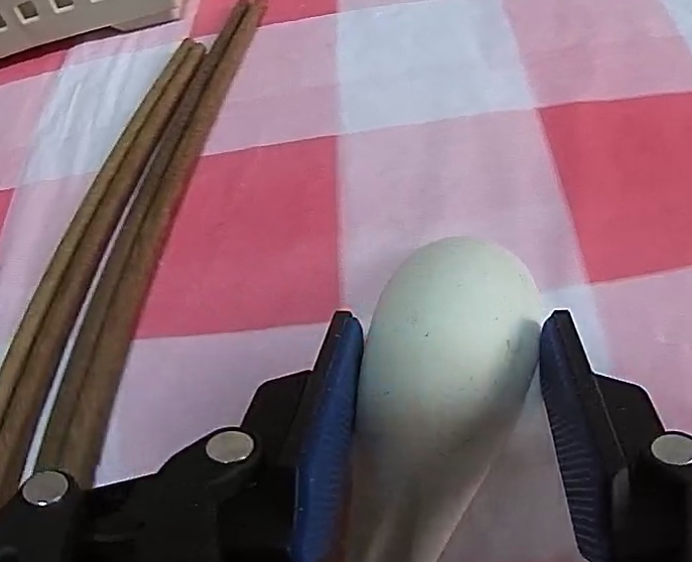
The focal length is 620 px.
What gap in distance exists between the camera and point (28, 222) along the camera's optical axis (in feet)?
0.588

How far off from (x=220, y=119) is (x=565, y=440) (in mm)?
139

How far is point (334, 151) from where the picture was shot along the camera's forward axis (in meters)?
0.169

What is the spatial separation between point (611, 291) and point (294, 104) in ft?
0.350

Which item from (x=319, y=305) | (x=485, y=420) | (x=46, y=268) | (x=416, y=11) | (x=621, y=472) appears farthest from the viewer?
(x=416, y=11)

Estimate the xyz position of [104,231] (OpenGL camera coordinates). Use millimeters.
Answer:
(-69, 12, -167)

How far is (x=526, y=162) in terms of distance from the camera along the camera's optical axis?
15.5 cm

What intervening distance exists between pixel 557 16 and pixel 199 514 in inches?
7.12

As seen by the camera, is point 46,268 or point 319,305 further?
point 46,268

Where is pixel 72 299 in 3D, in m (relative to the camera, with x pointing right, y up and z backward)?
(-0.075, -0.007, -0.158)

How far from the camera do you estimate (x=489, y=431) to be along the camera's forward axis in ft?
0.387

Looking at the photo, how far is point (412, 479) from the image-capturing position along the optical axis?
0.116 meters

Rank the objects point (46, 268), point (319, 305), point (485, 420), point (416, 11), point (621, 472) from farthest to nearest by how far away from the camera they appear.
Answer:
point (416, 11), point (46, 268), point (319, 305), point (485, 420), point (621, 472)

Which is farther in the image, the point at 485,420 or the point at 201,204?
the point at 201,204

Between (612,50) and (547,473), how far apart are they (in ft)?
0.425

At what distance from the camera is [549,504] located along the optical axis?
115 mm

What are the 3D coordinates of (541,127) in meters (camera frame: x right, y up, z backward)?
(0.053, 0.042, -0.160)

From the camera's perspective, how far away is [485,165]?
0.517 ft

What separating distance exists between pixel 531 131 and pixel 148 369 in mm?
118

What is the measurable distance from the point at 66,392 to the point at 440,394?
0.092 metres

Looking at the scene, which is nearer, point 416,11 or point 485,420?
point 485,420

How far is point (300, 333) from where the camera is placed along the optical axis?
144 mm

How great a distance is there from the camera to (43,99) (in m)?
0.211
